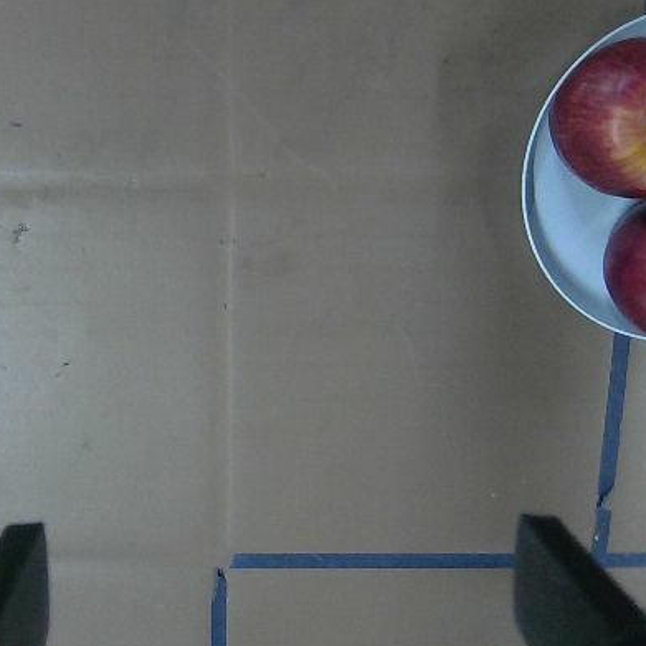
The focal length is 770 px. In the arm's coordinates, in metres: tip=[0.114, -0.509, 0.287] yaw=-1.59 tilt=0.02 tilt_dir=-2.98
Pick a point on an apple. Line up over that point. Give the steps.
Apple: at (643, 104)
Spot straight below the gripper: (243, 303)
Offset right in the image ≈ 0.184 m
Offset up in the image ≈ 0.104 m
Image right, in the arm's axes = (cos(yaw), sin(yaw)) = (cos(-1.59), sin(-1.59)) = (-0.019, -1.000)
Image up, in the arm's axes = (-sin(yaw), cos(yaw)) = (1.000, -0.019)
Move = offset right * image right + offset up * image up = 0.184 * (-0.019, -1.000) + 0.104 * (1.000, -0.019) = (0.101, -0.186) m
Target = tip + move = (0.114, -0.509) + (0.101, -0.186) = (0.215, -0.695) m
Length of the move = sqrt(0.101^2 + (-0.186)^2) = 0.212 m
Lined up before the move (within 0.02 m)? 0.212 >= 0.02, so no
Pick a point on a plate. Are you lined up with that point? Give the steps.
Plate: at (570, 218)
Spot straight below the gripper: (243, 303)
Offset right in the image ≈ 0.182 m
Offset up in the image ≈ 0.047 m
Image right, in the arm's axes = (cos(yaw), sin(yaw)) = (cos(-1.59), sin(-1.59)) = (-0.019, -1.000)
Image up, in the arm's axes = (-sin(yaw), cos(yaw)) = (1.000, -0.019)
Move = offset right * image right + offset up * image up = 0.182 * (-0.019, -1.000) + 0.047 * (1.000, -0.019) = (0.044, -0.183) m
Target = tip + move = (0.114, -0.509) + (0.044, -0.183) = (0.158, -0.692) m
Length of the move = sqrt(0.044^2 + (-0.183)^2) = 0.188 m
Lined up (within 0.02 m)? 0.188 >= 0.02, so no
